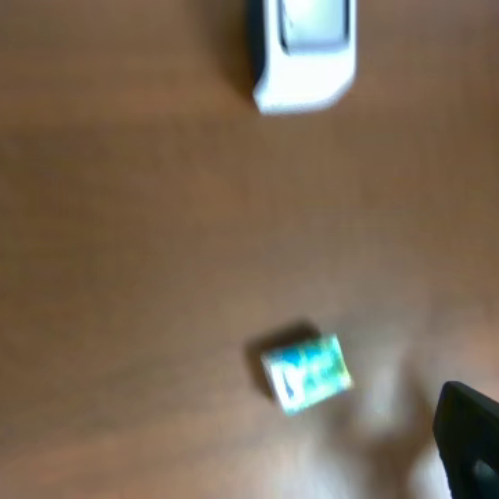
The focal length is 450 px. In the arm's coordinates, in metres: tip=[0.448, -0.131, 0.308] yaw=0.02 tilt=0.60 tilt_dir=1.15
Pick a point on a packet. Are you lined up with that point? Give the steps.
Packet: at (307, 373)
Where the gripper would land if lowered vertically: (113, 315)
Gap right in the picture ≈ 0.176 m
Gap up in the picture ≈ -0.053 m
Picture right, in the arm's axes = (cos(yaw), sin(yaw)) = (cos(0.02), sin(0.02)) = (1.000, 0.020)
Picture up, in the arm's axes = (-sin(yaw), cos(yaw)) = (-0.020, 1.000)
Move = gap right * picture right + gap up * picture up = 0.176 * (1.000, 0.020) + (-0.053) * (-0.020, 1.000) = (0.177, -0.049) m
Target = tip + move = (0.448, -0.131) + (0.177, -0.049) = (0.625, -0.180) m
Distance to move = sqrt(0.177^2 + (-0.049)^2) = 0.184 m
Lined up (within 0.02 m)? 0.184 >= 0.02, so no
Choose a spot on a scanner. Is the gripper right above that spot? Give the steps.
Scanner: at (304, 50)
Where the gripper would land if lowered vertically: (113, 315)
Gap right in the picture ≈ 0.152 m
Gap up in the picture ≈ 0.236 m
Picture right, in the arm's axes = (cos(yaw), sin(yaw)) = (cos(0.02), sin(0.02)) = (1.000, 0.020)
Picture up, in the arm's axes = (-sin(yaw), cos(yaw)) = (-0.020, 1.000)
Move = gap right * picture right + gap up * picture up = 0.152 * (1.000, 0.020) + 0.236 * (-0.020, 1.000) = (0.147, 0.239) m
Target = tip + move = (0.448, -0.131) + (0.147, 0.239) = (0.595, 0.108) m
Distance to move = sqrt(0.147^2 + 0.239^2) = 0.281 m
Lined up (within 0.02 m)? 0.281 >= 0.02, so no
